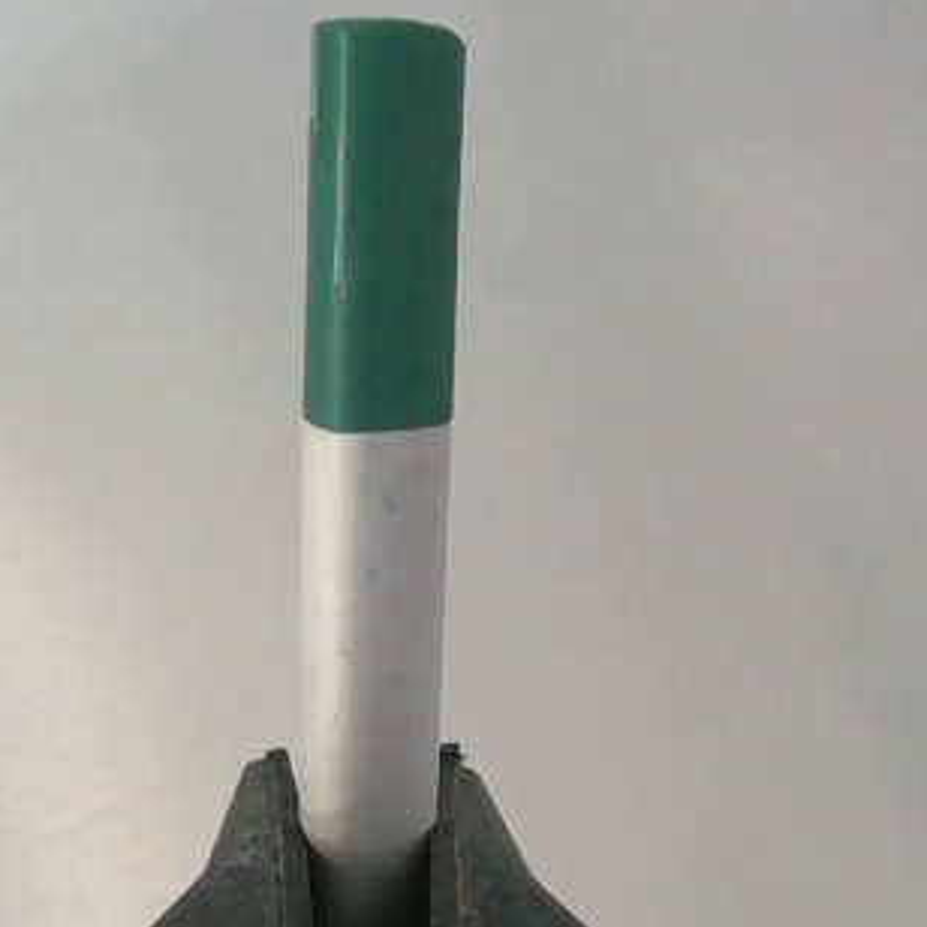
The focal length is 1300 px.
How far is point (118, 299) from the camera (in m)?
0.34
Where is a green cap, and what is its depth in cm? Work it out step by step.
Position in the image: (386, 61)
Edges: (377, 429), (390, 23)
Apparent size = √((390 − 377)² + (429 − 23)²) = 406 px
Physical size ≈ 3.0 cm
Depth = focal length × physical size ÷ apparent size = 1300 × 3.0 ÷ 406 = 9.6 cm
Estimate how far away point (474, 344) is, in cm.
32.4
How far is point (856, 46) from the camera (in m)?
0.32
